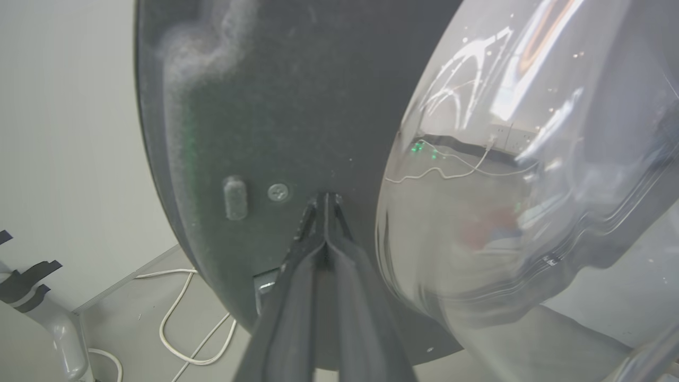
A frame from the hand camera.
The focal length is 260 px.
Question: distance from camera to the point at (91, 44), in cm? Leave out the unit.
Answer: 47.6

Question: How far does the point at (145, 196) lie from the point of view of this shot, in cm? Leave out the unit.
Answer: 68.5

Question: In the actual world, the point at (170, 295) is how far from the point at (91, 44), in cm? Leave out the unit.
Answer: 62.5

Question: the depth at the point at (161, 229), in cm? Leave out the unit.
Answer: 75.2

Question: What's the range from the camera to the point at (108, 214), in cm? Leave out the unit.
Answer: 63.2

Question: What's the camera's distance to the point at (170, 295), in cm? Leave out the unit.
Answer: 71.3

